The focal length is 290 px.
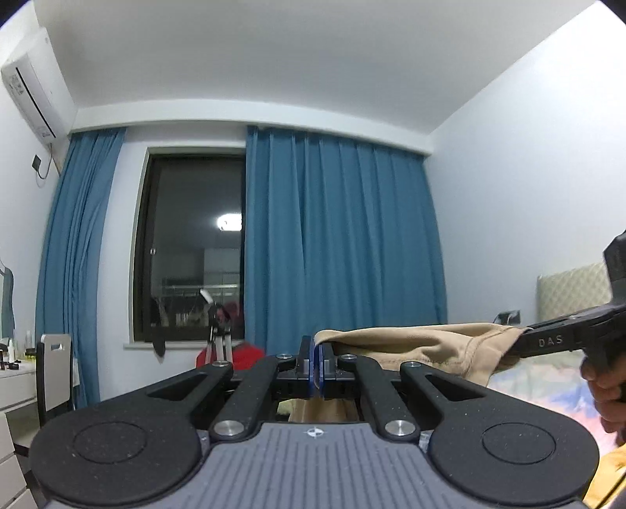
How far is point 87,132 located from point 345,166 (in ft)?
7.027

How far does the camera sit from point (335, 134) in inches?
85.02

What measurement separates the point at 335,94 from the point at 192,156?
121.5 centimetres

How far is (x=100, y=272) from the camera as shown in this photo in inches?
61.94

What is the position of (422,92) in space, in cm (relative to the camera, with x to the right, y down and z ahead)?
(83.3, -138.8, 181.7)

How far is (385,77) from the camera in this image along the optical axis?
5.564ft

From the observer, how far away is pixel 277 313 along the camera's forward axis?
1.794 m

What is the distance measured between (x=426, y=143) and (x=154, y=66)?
7.678ft

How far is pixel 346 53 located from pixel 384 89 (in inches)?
18.19

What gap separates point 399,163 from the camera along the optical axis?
93.32 inches

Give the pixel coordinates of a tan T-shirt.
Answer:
[422, 347]

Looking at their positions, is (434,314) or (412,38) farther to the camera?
(434,314)

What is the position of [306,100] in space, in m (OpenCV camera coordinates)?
(-0.064, -1.320, 1.956)

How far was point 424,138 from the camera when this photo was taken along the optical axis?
236.5 cm

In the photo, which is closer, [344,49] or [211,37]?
[211,37]

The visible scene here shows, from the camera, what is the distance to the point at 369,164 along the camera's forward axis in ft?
7.433

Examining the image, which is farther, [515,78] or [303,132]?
[303,132]

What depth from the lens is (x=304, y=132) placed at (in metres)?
2.142
